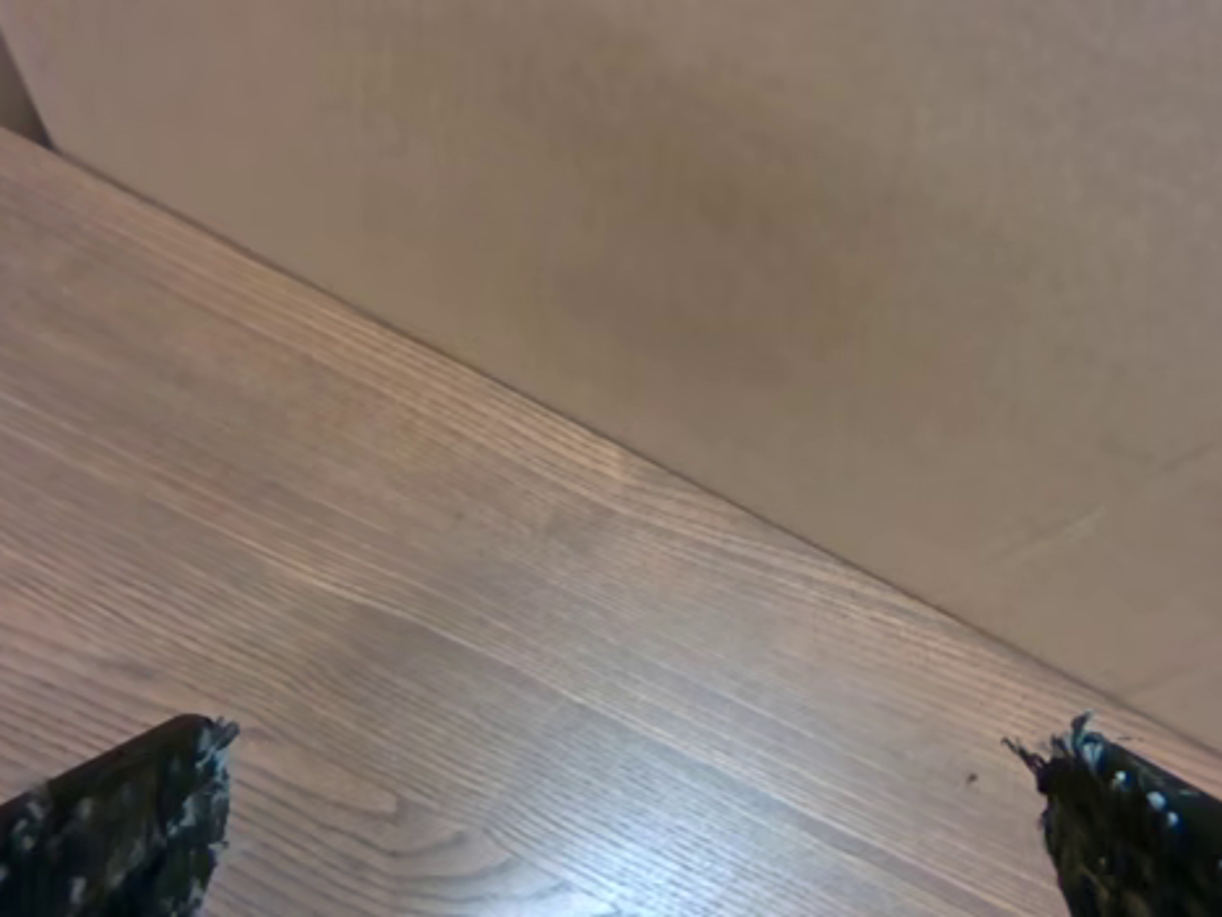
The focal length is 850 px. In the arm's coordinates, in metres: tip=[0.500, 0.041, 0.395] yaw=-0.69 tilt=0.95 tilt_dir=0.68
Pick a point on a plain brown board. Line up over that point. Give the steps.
Plain brown board: pixel (996, 274)
Going straight down, the gripper lands at: (437, 867)
Offset right in the picture ≈ 0.188 m
Offset up in the picture ≈ 0.220 m
Picture right, in the arm's axes = (cos(yaw), sin(yaw)) = (cos(-0.69), sin(-0.69)) = (0.771, -0.637)
Picture up, in the arm's axes = (-sin(yaw), cos(yaw)) = (0.637, 0.771)
Move = offset right * picture right + offset up * picture up = 0.188 * (0.771, -0.637) + 0.220 * (0.637, 0.771) = (0.285, 0.050) m
Goal = tip + move = (0.500, 0.041) + (0.285, 0.050) = (0.785, 0.091) m
Distance to move = sqrt(0.285^2 + 0.050^2) = 0.289 m
Lined up before moving (within 0.02 m)? 0.289 >= 0.02, so no
